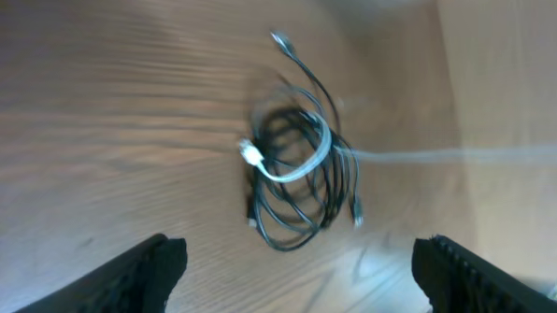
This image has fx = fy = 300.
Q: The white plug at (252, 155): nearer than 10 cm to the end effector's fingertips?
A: no
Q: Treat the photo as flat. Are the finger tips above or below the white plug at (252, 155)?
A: below
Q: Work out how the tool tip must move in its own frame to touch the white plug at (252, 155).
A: 5.2 cm to the left / 8.1 cm down / 21.9 cm forward
